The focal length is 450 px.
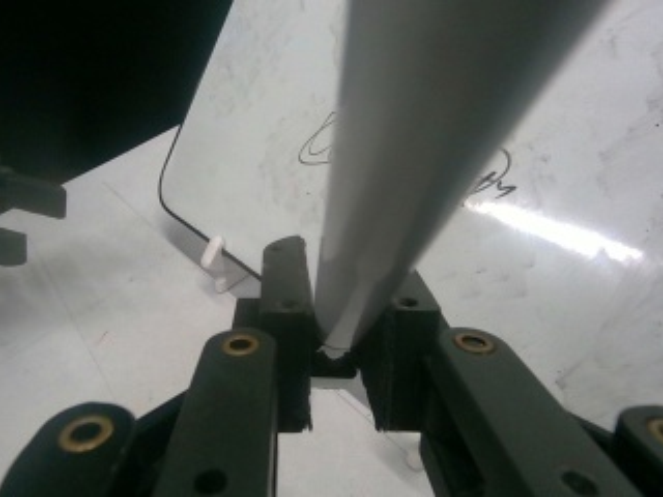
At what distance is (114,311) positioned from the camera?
0.311 meters

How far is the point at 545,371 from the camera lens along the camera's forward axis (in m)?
0.163

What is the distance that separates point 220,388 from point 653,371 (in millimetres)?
143

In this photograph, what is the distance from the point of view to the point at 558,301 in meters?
0.165

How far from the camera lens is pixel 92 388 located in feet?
0.855

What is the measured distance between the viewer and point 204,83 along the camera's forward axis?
0.352m

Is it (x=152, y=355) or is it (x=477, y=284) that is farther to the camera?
(x=152, y=355)

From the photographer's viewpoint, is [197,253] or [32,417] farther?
[197,253]

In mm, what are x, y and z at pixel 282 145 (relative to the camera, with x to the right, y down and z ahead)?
(-30, -63, 276)

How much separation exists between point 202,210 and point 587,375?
24.8cm

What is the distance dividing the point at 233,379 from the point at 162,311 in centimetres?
26.3

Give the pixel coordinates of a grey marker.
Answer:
(431,133)

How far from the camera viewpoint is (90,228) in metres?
0.410

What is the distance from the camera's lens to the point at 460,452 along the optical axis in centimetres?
6.8

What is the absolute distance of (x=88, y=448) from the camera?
0.050 meters

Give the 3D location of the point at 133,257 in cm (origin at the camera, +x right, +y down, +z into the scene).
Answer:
(-16.3, 0.8, 35.8)

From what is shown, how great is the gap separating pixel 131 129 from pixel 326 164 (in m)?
0.424

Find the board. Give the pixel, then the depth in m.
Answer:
[637, 125], 0.163 m

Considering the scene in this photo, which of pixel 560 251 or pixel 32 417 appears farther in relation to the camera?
pixel 32 417
